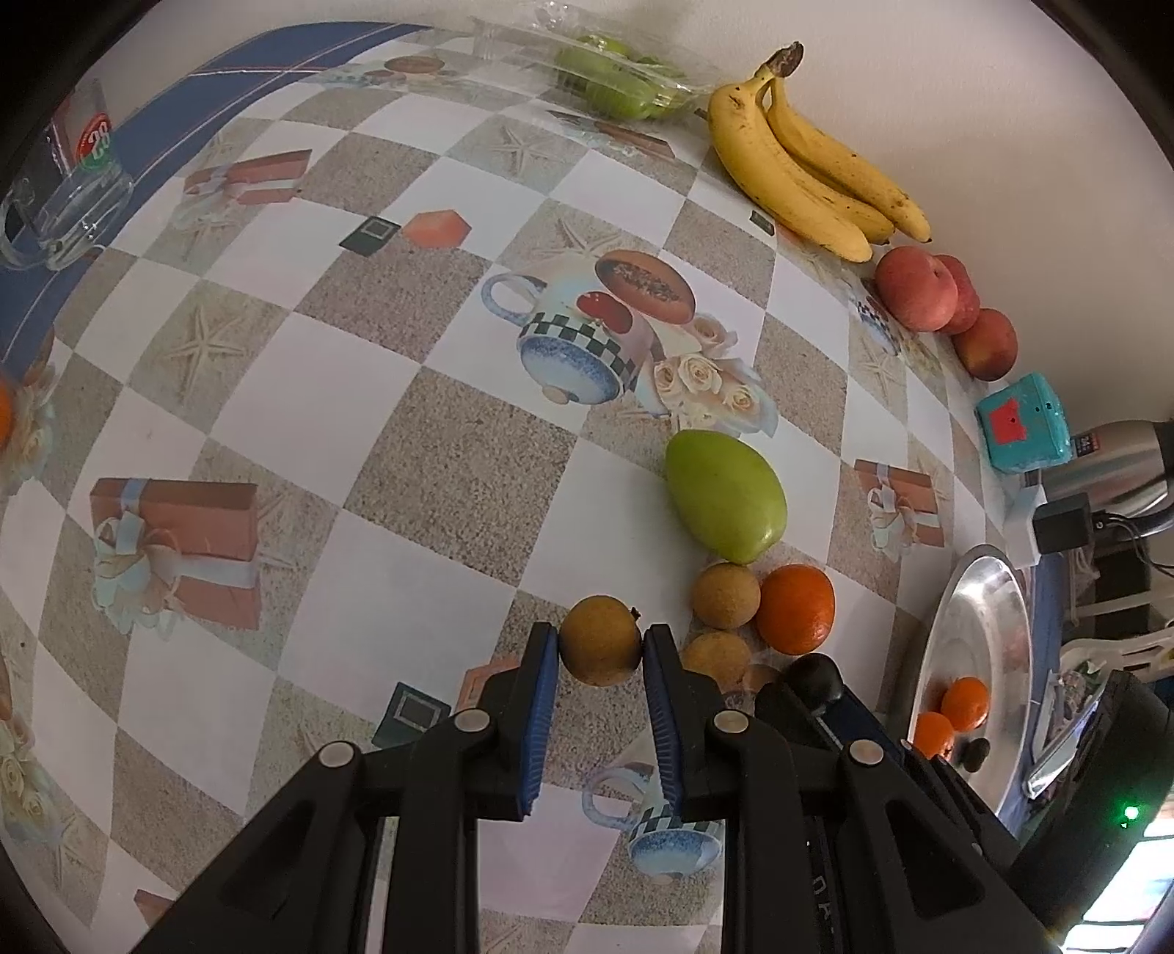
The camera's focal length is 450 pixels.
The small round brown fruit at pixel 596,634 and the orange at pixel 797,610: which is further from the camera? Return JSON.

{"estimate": "orange"}

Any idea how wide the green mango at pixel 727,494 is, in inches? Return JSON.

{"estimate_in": 1.4}

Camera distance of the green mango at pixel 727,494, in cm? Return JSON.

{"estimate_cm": 14.7}

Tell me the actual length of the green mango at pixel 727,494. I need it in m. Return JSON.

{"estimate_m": 0.052}

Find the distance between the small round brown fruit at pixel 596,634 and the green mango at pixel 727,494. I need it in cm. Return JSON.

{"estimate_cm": 6.5}

